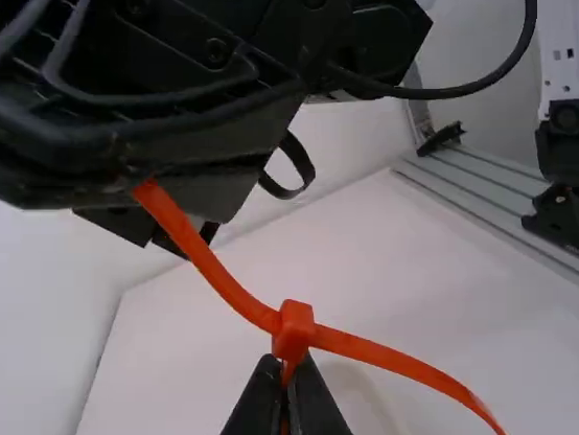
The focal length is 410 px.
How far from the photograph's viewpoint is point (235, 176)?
0.107 meters

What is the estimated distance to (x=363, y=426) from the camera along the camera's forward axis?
0.406m

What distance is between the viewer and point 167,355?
2.162ft

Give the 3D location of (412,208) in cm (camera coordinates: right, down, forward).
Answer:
(22.3, -1.6, 74.6)

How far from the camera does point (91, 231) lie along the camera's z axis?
890 millimetres

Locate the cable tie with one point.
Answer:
(297, 329)

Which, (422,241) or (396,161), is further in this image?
(396,161)

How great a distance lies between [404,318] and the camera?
20.33 inches

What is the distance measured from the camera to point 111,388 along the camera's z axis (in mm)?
640

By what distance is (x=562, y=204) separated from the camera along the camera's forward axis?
1.605 feet

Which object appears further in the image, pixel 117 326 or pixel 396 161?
pixel 396 161

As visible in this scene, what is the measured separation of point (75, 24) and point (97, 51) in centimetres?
2.1

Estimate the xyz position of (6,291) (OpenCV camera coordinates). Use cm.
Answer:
(-42.9, 11.2, 60.5)

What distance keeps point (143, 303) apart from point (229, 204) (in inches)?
32.56

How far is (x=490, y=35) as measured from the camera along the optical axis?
827 millimetres

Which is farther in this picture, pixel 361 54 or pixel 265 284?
pixel 265 284

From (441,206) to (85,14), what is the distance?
0.697 meters

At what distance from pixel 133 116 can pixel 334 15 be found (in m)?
0.074
